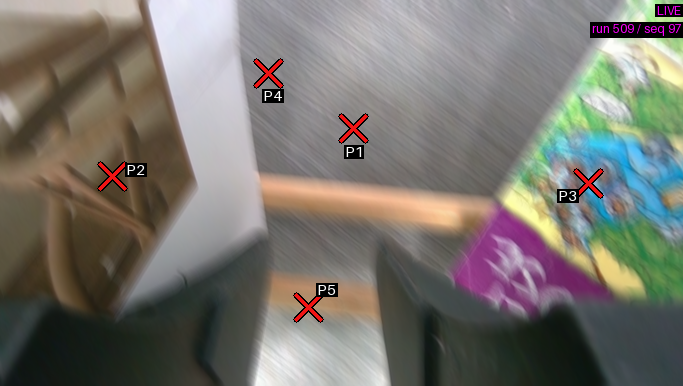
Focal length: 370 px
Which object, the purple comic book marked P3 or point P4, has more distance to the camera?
Point P4, I'd say.
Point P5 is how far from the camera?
I'd say 7.3 inches.
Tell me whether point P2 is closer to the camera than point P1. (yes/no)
yes
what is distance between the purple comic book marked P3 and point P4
About 6.5 inches, straight-line.
